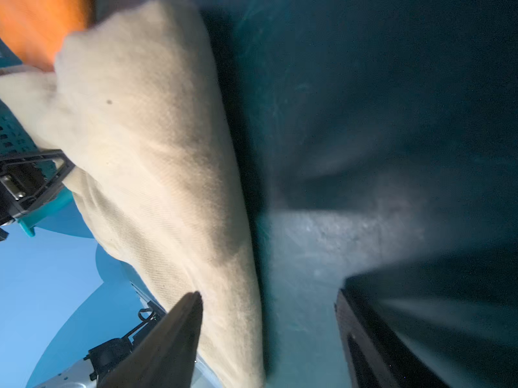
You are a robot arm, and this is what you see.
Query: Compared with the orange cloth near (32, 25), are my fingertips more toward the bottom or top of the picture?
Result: bottom
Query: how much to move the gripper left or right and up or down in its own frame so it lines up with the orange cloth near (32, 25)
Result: left 6.3 in, then up 4.5 in
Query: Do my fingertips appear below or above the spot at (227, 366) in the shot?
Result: above
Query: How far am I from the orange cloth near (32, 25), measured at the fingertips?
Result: 8.9 in
